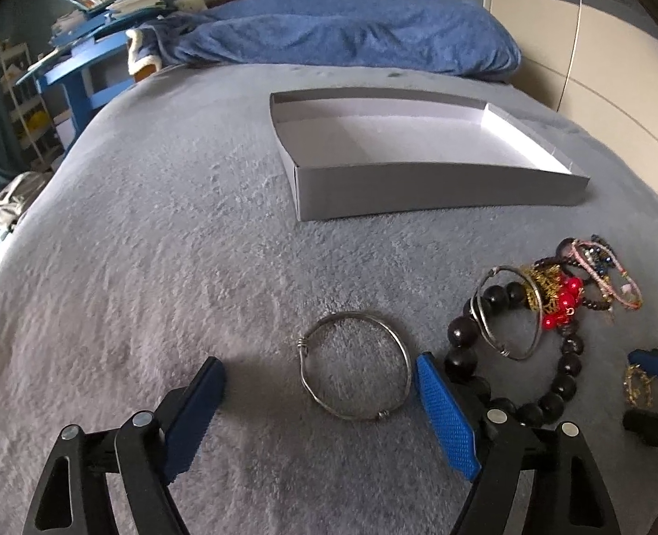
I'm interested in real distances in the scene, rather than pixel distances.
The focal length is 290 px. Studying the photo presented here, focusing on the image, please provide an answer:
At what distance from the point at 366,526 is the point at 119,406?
0.111m

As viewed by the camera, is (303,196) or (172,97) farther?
(172,97)

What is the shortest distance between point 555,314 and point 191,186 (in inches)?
9.99

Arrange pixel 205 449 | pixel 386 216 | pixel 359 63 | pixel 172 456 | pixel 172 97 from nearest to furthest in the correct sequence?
pixel 172 456 → pixel 205 449 → pixel 386 216 → pixel 172 97 → pixel 359 63

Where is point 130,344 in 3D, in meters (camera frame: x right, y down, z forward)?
(-0.096, 0.036, 0.110)

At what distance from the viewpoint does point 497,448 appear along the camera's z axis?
0.174 ft

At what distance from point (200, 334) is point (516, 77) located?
2.024m

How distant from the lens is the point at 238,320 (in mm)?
123

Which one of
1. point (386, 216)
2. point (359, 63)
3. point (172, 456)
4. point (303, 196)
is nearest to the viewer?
point (172, 456)

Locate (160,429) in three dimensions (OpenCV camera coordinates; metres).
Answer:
(-0.048, 0.045, 0.061)

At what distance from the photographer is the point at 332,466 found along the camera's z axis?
0.082m

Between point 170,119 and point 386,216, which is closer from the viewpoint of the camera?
point 386,216

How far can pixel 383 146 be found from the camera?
0.244 metres

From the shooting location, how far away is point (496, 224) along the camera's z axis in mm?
176

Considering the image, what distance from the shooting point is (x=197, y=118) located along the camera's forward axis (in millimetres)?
317

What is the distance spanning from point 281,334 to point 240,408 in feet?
0.119

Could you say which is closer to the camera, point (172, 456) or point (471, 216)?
point (172, 456)

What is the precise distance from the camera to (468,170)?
0.156 meters

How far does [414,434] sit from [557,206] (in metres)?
0.255

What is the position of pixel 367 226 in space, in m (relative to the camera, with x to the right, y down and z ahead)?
(0.023, -0.025, 0.168)

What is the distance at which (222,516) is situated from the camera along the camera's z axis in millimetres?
65

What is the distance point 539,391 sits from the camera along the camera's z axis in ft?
0.319

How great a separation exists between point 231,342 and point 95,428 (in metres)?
0.080
